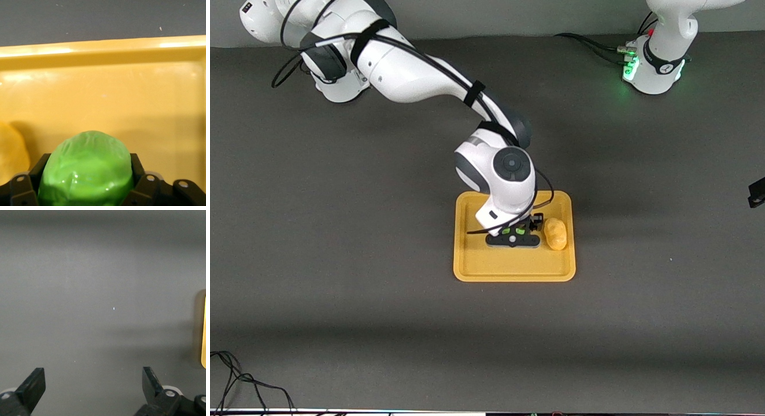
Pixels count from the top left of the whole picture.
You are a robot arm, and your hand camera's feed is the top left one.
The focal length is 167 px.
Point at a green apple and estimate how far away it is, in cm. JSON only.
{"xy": [87, 167], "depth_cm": 10.6}
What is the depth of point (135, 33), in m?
0.214
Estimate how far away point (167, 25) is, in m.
0.212
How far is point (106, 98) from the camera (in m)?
0.219
